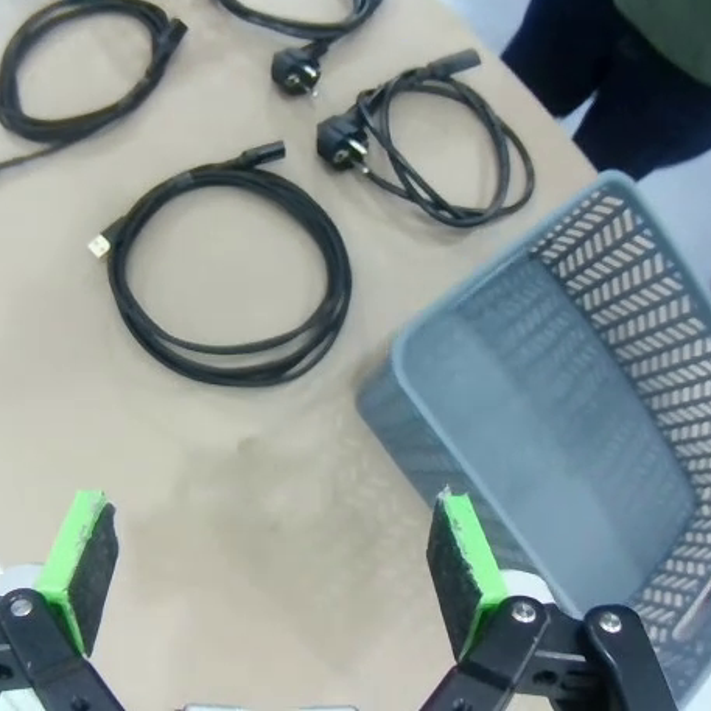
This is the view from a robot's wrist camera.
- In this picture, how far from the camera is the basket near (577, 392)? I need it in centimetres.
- 41.7 centimetres
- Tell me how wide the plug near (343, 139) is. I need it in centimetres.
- 3.8 centimetres
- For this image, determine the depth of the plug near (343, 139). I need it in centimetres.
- 39.6 centimetres
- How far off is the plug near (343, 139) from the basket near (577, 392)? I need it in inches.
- 10.5 inches
